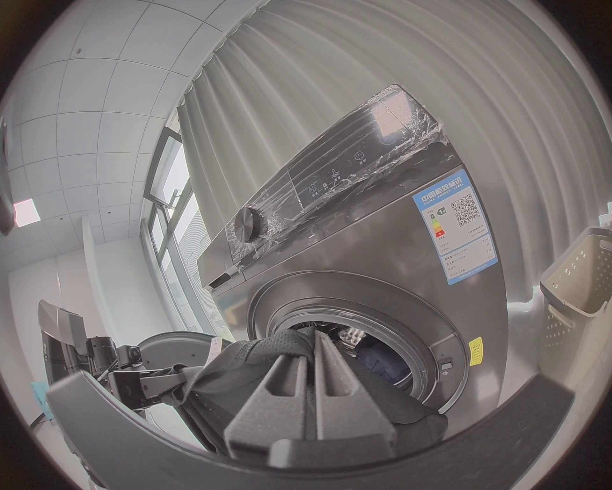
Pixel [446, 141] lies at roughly 120 mm from the camera.
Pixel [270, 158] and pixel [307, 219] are 774 mm apart.
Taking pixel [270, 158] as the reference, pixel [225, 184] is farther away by 196 mm.
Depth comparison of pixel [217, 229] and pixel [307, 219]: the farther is pixel [217, 229].
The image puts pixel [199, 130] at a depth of 1099 mm.
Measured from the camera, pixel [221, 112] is 946 mm away.
